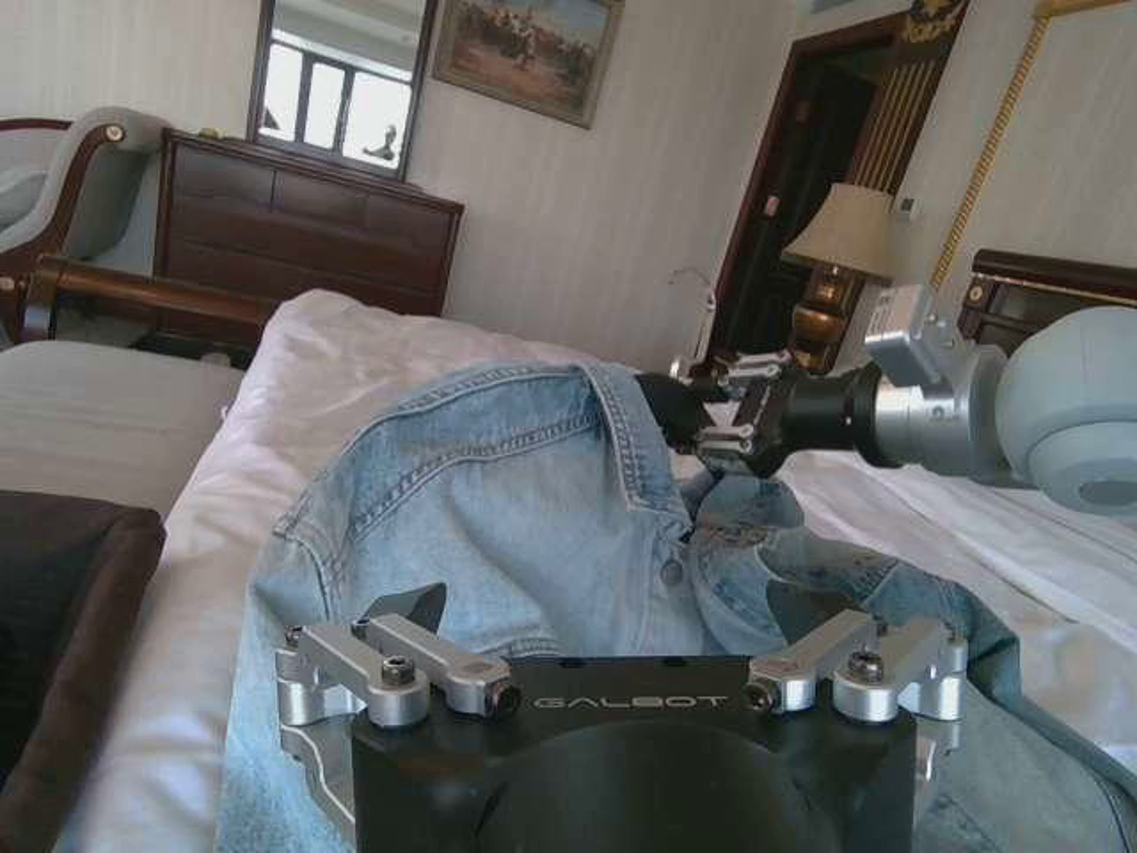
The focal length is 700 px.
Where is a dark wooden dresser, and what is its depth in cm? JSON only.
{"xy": [258, 221], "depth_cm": 283.1}
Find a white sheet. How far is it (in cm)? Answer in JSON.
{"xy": [338, 359], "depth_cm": 112.5}
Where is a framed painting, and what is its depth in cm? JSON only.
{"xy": [535, 54], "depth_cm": 326.3}
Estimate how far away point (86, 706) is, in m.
0.340
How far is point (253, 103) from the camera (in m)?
3.032
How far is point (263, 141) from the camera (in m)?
3.108
